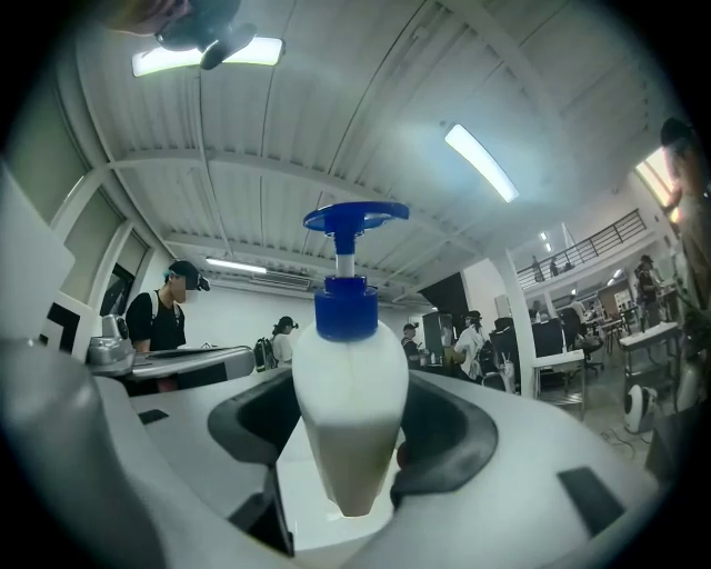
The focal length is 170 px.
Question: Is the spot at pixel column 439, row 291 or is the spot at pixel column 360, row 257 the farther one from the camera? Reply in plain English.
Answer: Probably the spot at pixel column 439, row 291.

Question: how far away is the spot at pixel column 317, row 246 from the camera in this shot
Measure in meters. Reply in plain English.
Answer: Around 2.74 m.

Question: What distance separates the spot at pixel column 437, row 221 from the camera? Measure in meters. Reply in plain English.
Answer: It's 2.12 m away.

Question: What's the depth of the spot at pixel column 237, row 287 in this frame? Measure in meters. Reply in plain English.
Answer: 3.28 m or so.

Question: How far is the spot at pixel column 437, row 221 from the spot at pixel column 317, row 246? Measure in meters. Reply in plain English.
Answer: 1.91 m

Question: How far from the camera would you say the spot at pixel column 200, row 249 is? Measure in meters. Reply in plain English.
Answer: Estimated at 2.42 m.

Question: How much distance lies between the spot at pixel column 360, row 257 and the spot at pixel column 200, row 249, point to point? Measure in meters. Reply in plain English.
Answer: Just about 3.05 m.

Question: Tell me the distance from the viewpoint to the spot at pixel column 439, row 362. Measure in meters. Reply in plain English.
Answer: Approximately 2.83 m.

